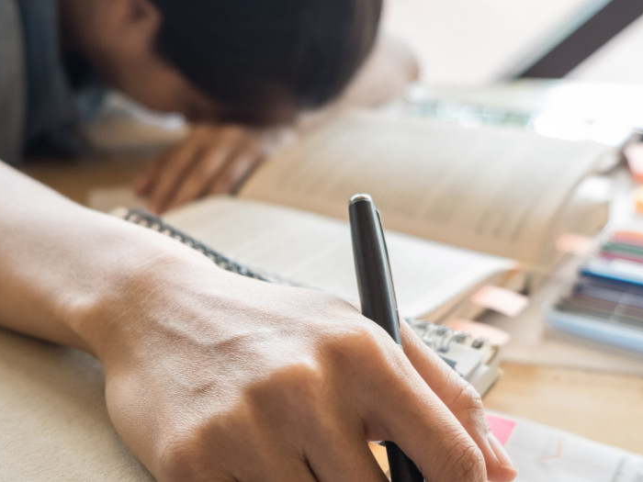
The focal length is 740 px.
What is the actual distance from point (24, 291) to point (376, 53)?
781 millimetres

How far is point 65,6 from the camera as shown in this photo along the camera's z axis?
0.85 m

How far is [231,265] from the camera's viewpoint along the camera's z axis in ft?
1.27

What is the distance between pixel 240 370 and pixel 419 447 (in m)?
0.07

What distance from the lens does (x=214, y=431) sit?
0.86 ft

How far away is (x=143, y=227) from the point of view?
0.39 m

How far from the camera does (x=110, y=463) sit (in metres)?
0.28

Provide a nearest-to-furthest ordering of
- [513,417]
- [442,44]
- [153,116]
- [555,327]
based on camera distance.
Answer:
[513,417] < [555,327] < [153,116] < [442,44]

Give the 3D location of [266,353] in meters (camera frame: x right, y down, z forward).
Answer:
(-0.02, 0.04, 0.28)

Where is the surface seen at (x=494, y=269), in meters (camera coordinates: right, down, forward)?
(0.11, 0.02, 0.48)

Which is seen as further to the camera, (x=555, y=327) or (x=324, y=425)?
(x=555, y=327)

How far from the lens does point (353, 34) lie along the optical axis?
76cm

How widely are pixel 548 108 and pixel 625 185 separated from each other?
29 centimetres

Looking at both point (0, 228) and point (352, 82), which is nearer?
point (0, 228)

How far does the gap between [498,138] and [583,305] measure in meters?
0.26

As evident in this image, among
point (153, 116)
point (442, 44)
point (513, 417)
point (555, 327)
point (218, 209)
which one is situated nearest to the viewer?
point (513, 417)

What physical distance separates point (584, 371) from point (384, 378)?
0.66 feet

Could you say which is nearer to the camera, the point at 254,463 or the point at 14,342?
the point at 254,463

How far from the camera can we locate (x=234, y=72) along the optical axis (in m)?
0.76

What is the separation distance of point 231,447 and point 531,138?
1.62ft

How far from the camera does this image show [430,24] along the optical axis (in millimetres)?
2409

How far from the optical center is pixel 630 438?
0.36 metres

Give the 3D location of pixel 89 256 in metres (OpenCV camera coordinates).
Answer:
(-0.11, 0.01, 0.37)
